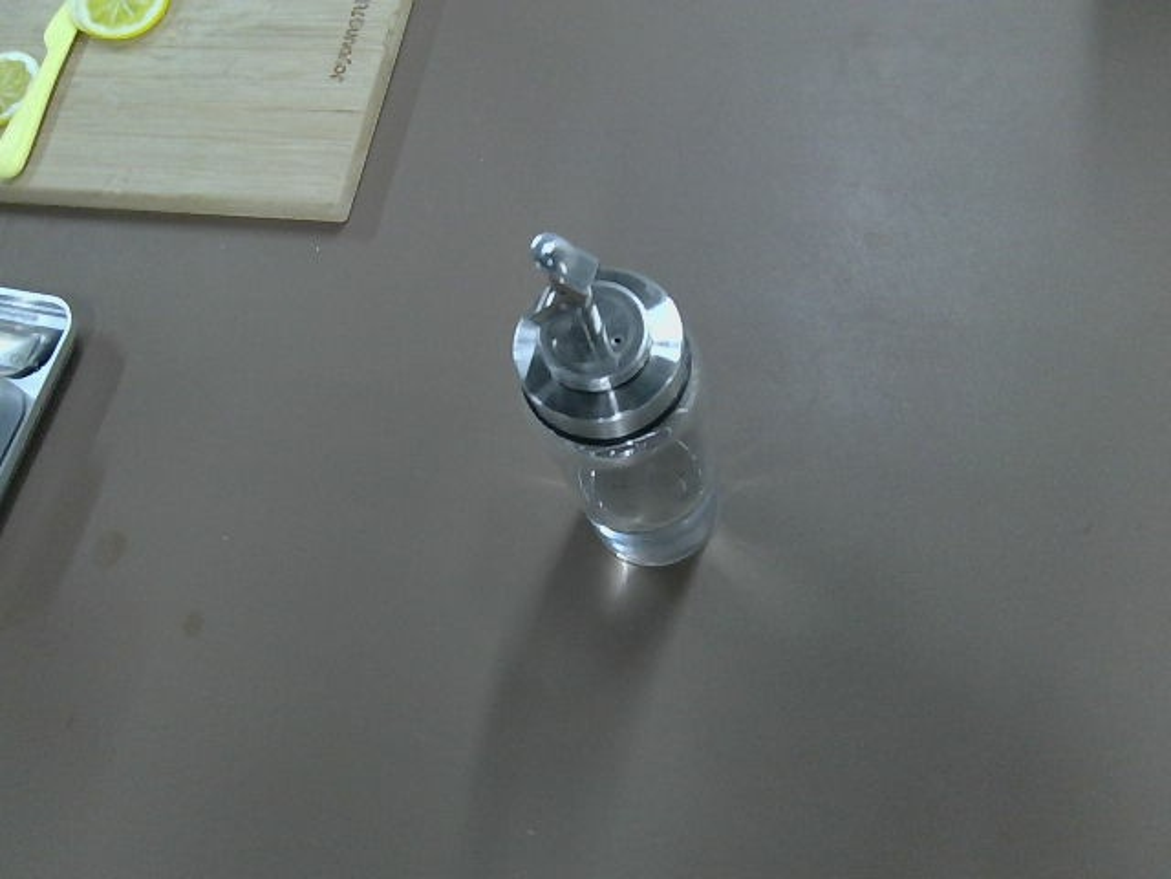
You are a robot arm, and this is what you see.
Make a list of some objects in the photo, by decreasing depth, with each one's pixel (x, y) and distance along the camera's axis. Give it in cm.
- lemon slice: [17, 68]; 54.3 cm
- yellow knife: [19, 136]; 51.7 cm
- wooden cutting board: [269, 108]; 49.8 cm
- silver metal tray: [37, 334]; 46.5 cm
- glass oil dispenser bottle: [606, 361]; 23.8 cm

